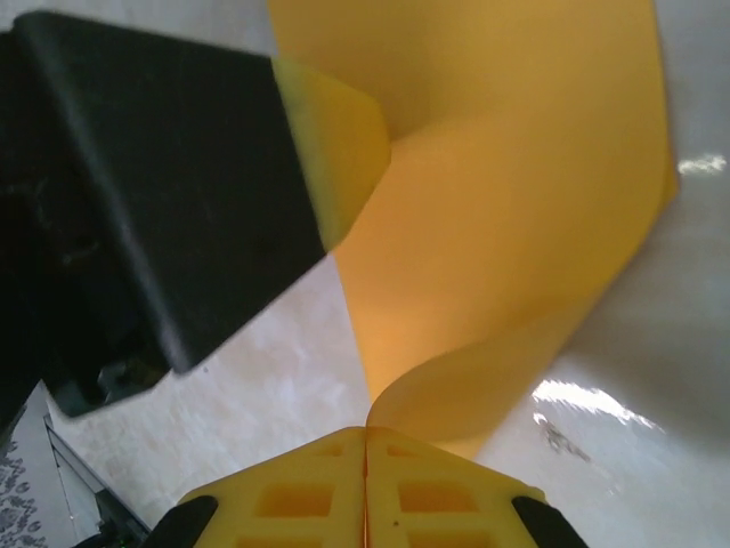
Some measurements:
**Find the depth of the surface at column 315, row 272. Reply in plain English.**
By my estimate, the surface at column 315, row 272 is 6.1 inches from the camera.

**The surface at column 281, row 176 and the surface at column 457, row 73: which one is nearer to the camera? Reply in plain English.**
Looking at the surface at column 281, row 176 and the surface at column 457, row 73, the camera sits closer to the surface at column 281, row 176.

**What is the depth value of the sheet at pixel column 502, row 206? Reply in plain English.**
The sheet at pixel column 502, row 206 has a depth from the camera of 4.1 inches.

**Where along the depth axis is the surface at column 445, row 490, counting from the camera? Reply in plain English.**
Seen from the camera, the surface at column 445, row 490 lies at a depth of 2.8 inches.

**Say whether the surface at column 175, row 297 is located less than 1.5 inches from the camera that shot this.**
No

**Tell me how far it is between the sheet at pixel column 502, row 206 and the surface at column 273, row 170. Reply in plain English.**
The distance from the sheet at pixel column 502, row 206 to the surface at column 273, row 170 is 2.2 inches.

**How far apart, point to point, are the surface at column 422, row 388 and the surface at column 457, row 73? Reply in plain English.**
The actual distance between the surface at column 422, row 388 and the surface at column 457, row 73 is close to 3.3 inches.

